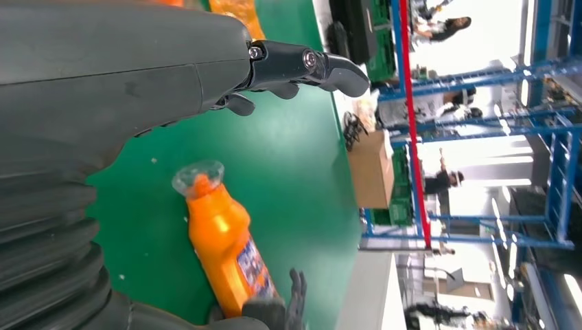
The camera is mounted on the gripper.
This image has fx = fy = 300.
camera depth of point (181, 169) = 395 mm
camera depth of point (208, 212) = 376 mm
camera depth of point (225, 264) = 389 mm
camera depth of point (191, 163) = 412 mm
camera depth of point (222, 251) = 380 mm
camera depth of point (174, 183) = 379 mm
